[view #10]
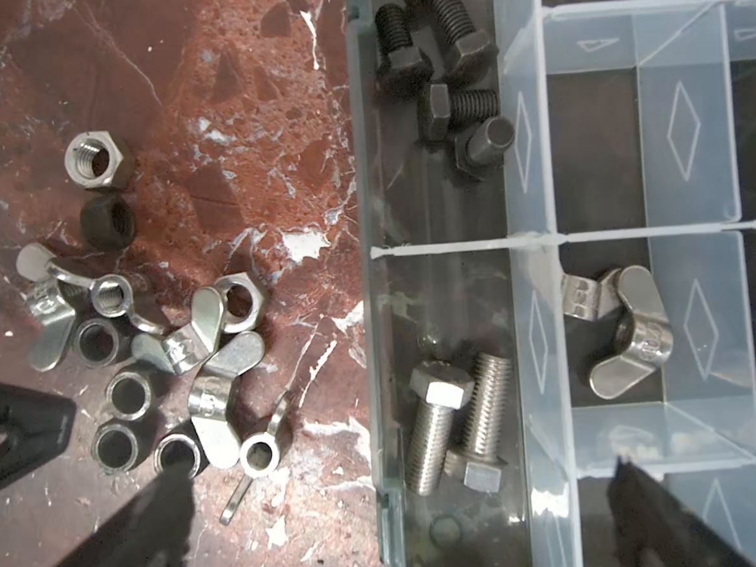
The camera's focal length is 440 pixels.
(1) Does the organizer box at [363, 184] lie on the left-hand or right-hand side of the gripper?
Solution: Left, no doubt.
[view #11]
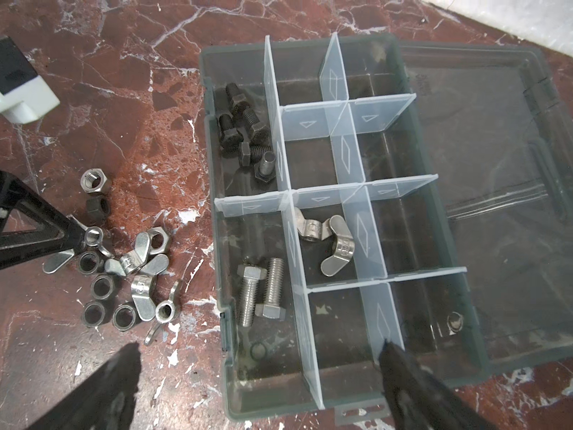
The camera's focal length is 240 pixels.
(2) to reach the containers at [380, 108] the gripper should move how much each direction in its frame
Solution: 120 mm right, 70 mm up and 185 mm forward, gripper frame.
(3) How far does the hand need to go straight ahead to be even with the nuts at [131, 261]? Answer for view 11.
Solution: Approximately 118 mm.
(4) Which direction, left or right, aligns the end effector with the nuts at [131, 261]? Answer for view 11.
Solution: I'd say left.
